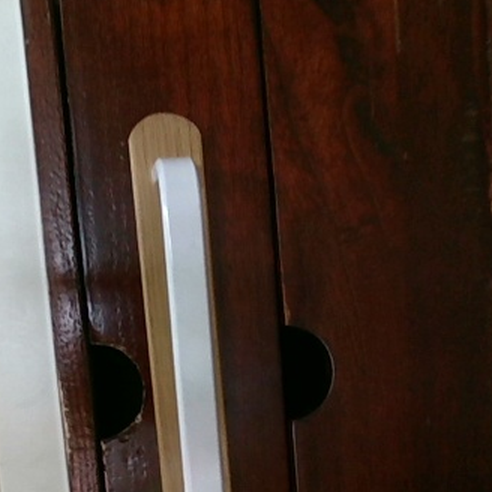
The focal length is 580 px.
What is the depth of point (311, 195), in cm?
23.8
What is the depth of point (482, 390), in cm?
25.7
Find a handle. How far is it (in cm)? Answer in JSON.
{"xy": [180, 194], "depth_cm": 20.2}
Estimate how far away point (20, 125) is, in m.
0.225
